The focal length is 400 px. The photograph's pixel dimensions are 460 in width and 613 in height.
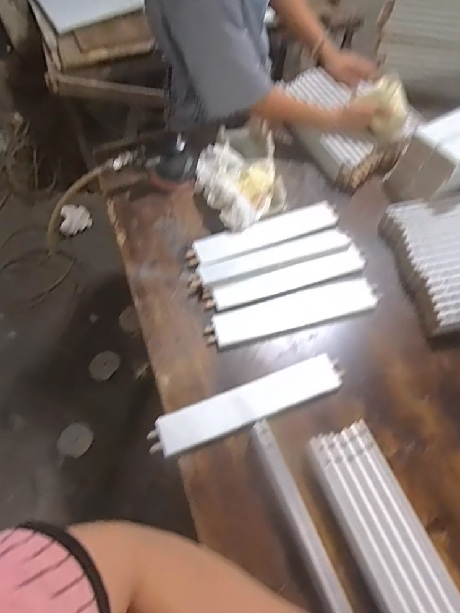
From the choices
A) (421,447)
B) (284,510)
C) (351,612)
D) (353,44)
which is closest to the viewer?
(351,612)

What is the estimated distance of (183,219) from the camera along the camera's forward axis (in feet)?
2.656

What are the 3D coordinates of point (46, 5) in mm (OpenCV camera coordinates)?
(-778, -1275, 1681)

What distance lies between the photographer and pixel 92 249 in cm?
198.2

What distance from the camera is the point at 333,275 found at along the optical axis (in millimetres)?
737

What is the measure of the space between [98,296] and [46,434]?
0.594 meters

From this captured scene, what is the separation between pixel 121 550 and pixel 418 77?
113.1 centimetres

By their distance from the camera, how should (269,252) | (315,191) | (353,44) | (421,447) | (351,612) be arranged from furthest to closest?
(353,44)
(315,191)
(269,252)
(421,447)
(351,612)

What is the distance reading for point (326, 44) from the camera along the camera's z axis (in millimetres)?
915

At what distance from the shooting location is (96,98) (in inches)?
67.43

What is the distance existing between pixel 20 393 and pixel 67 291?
0.475 m

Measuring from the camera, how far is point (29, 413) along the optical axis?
1.526 meters

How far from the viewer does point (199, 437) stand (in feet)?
1.930

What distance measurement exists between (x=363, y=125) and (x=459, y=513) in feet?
2.404

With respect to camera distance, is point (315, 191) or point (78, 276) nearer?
point (315, 191)

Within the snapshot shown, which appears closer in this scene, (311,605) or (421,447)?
(311,605)

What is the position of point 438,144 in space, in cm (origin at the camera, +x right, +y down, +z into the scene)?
(37.2, -28.9, 70.9)

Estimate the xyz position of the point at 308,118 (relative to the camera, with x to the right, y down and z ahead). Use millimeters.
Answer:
(168, -401, 850)

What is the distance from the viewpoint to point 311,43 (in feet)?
3.074

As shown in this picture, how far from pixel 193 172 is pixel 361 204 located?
0.380 metres

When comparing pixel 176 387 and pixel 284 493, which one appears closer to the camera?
pixel 284 493

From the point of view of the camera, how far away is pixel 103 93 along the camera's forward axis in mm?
1695

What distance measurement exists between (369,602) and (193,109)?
987mm
